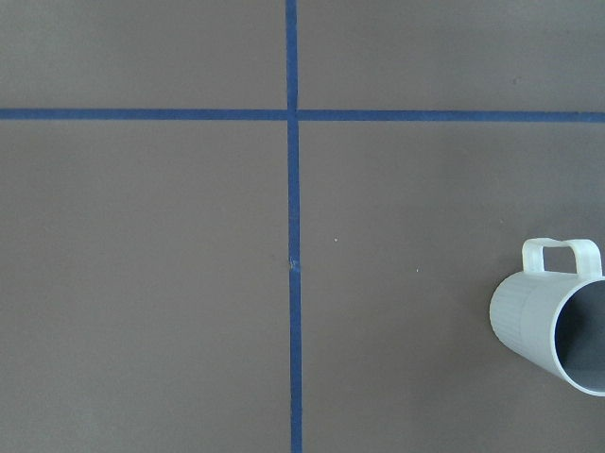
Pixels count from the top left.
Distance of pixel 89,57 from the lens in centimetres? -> approximately 38.2cm
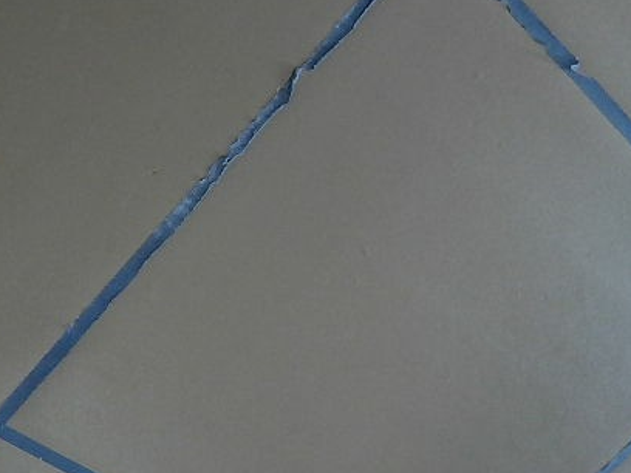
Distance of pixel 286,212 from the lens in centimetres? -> approximately 42.8cm
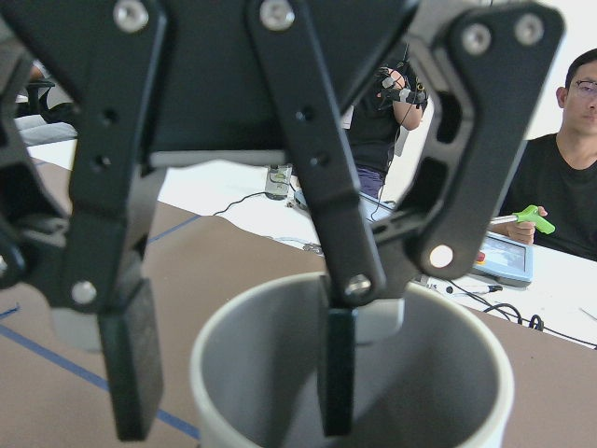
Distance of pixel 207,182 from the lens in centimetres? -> approximately 129.5cm
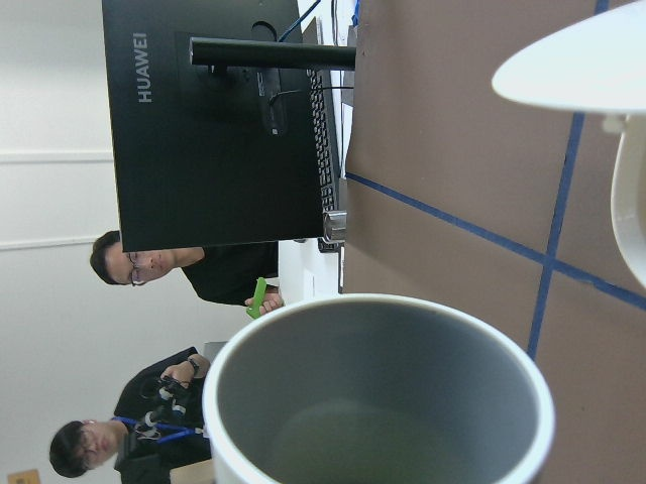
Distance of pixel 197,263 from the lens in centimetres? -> approximately 167.3cm
